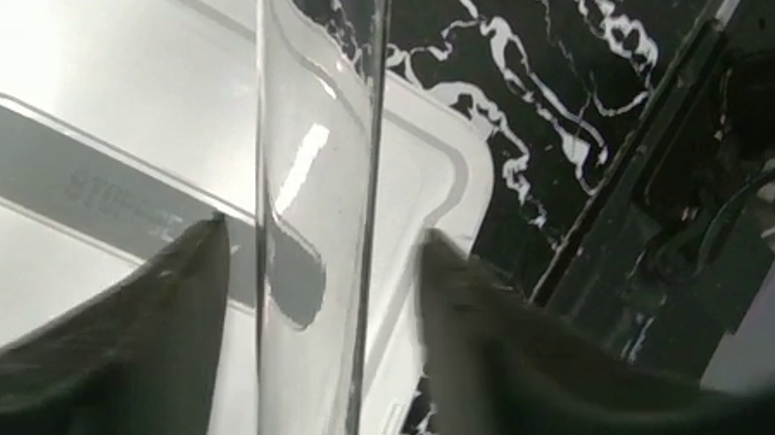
Only counting the approach direction, the white lid at (4, 16) is forward of the fingertip plane by 13.7 centimeters.
To line the gripper up with the white lid at (4, 16), it needs to move 12.1 centimeters to the left.
